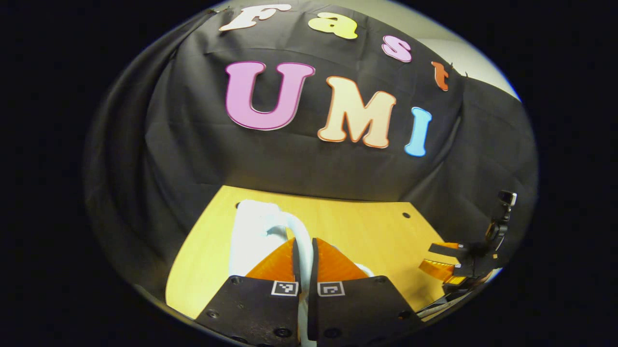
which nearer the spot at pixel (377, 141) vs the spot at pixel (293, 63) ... the spot at pixel (293, 63)
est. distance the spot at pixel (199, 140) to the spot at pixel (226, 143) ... 13 cm
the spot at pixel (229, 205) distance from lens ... 56 cm
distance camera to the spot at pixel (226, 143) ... 54 cm
